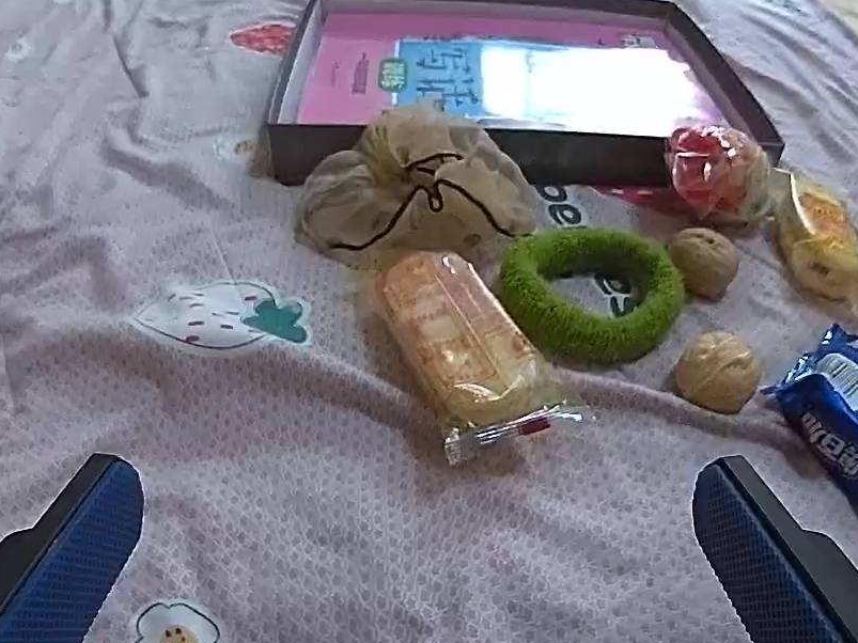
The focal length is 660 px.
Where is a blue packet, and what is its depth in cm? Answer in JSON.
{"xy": [856, 409], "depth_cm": 20.9}
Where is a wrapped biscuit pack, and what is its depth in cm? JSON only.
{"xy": [461, 356], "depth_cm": 23.0}
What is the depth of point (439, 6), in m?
0.513
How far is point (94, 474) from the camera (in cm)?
9.8
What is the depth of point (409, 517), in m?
0.204
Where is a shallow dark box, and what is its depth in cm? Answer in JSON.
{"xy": [315, 35], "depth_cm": 46.9}
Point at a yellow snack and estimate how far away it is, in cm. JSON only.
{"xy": [819, 233], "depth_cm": 28.7}
